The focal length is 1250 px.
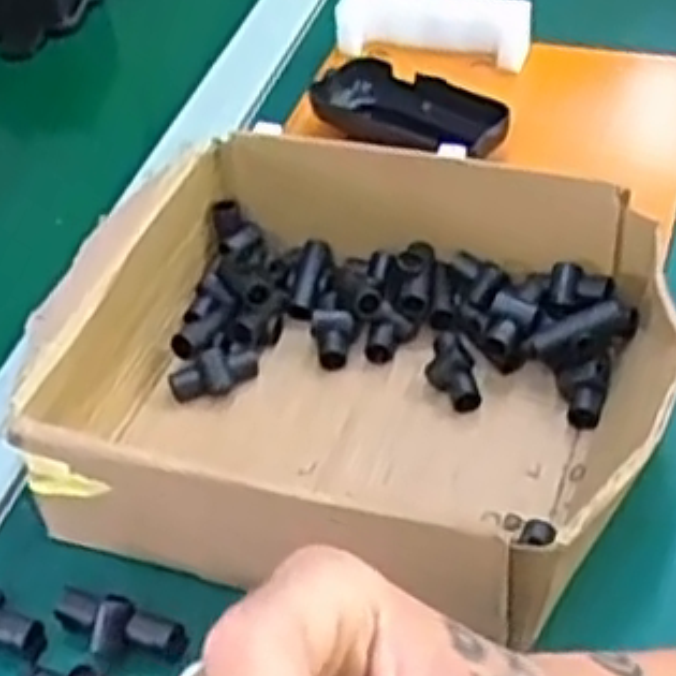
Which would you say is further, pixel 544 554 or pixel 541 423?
pixel 541 423

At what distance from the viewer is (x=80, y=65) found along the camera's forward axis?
90.5 cm

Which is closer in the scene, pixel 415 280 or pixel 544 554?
pixel 544 554

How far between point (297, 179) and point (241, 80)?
29.9cm

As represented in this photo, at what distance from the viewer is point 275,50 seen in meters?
0.863

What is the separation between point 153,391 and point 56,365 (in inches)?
3.21

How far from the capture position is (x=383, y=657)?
24.8 centimetres

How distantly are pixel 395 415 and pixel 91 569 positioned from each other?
146 mm

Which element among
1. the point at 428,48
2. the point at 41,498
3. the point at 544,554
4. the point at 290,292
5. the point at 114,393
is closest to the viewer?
the point at 544,554

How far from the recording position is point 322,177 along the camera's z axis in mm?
590

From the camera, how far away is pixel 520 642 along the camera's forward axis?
44.1 cm

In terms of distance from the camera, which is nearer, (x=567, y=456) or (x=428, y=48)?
(x=567, y=456)

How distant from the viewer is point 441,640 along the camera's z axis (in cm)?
25.8

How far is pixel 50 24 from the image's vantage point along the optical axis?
2.778 ft

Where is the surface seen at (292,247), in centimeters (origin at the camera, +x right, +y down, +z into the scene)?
(-2.2, -4.4, 61.6)

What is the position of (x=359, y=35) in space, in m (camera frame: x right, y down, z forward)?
(0.013, -0.184, 0.768)

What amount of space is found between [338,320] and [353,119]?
15.3 cm

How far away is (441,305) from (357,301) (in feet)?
0.125

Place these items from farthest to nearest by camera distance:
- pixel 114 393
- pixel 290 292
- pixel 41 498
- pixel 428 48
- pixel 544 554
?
pixel 428 48, pixel 290 292, pixel 114 393, pixel 41 498, pixel 544 554

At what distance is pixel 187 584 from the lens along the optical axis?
1.596 ft

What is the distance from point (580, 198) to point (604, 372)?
77 millimetres

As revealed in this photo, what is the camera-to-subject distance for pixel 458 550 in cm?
41.0

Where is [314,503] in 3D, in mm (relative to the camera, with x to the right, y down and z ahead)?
(-8, 56, 422)
